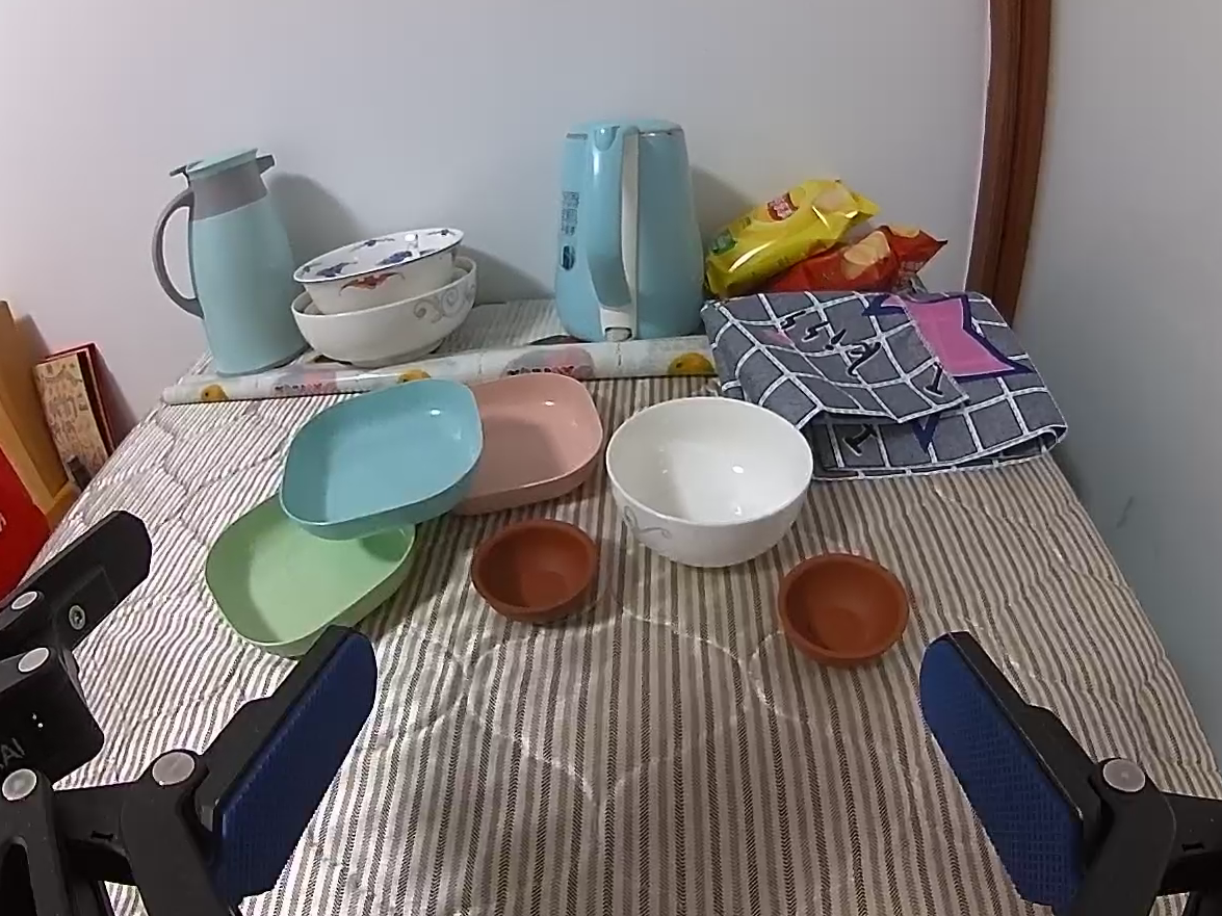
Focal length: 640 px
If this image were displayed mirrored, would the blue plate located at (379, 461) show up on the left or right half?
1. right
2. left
1

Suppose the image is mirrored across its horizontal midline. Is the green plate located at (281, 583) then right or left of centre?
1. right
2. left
2

